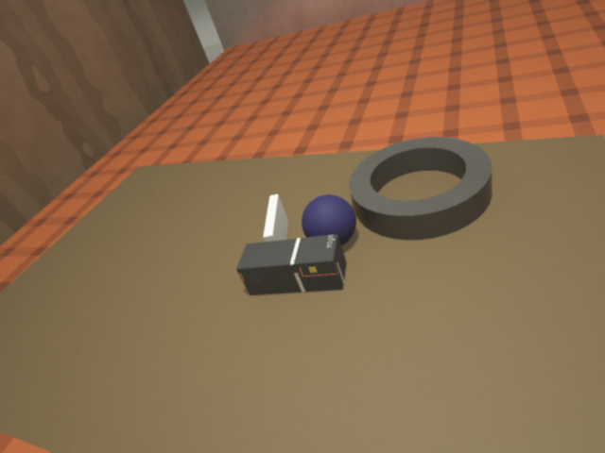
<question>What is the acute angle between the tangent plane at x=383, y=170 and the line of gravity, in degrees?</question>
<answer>0°</answer>
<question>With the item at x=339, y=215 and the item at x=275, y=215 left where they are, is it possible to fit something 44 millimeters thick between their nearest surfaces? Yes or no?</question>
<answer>No</answer>
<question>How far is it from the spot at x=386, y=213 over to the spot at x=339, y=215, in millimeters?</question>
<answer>35 millimeters</answer>
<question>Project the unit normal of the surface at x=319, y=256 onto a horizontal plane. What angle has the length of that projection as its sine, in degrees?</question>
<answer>2°</answer>
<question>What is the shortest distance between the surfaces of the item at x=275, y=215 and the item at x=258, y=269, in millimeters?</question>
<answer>5 millimeters</answer>
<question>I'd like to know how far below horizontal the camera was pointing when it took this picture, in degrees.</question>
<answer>36°</answer>
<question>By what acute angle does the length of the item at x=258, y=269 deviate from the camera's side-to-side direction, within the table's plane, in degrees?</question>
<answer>10°</answer>
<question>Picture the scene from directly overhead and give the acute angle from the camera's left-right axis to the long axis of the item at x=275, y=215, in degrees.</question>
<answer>88°</answer>
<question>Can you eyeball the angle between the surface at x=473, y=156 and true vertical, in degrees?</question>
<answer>90°</answer>
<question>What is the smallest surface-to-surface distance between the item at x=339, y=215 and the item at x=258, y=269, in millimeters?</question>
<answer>4 millimeters</answer>
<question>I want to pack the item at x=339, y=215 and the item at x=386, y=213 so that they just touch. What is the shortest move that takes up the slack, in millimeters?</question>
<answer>7 millimeters</answer>
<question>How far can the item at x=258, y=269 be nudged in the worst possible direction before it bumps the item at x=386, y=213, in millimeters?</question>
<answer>37 millimeters</answer>
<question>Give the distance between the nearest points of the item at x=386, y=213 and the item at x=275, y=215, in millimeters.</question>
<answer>61 millimeters</answer>
